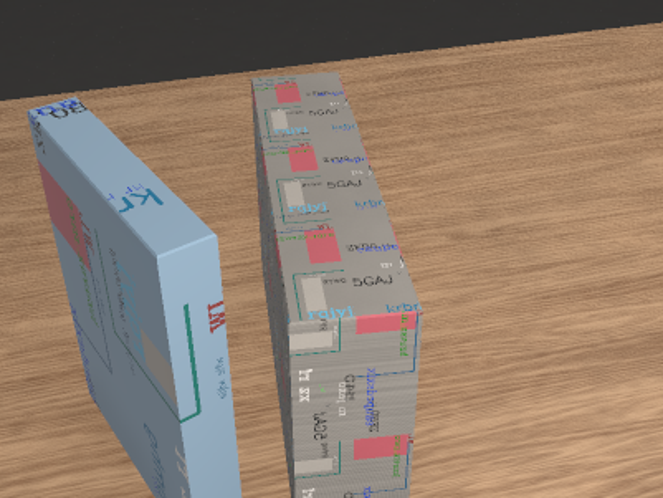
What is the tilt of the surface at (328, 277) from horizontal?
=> Roughly 0°.
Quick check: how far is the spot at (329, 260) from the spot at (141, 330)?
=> Roughly 8.3 cm.
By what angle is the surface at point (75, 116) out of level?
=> Roughly 0°.
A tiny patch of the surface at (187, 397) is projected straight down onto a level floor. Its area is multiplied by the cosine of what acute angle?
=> Roughly 90°.
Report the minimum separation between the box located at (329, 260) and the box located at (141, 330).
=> Roughly 2.4 cm.
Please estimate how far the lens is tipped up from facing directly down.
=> Roughly 53°.
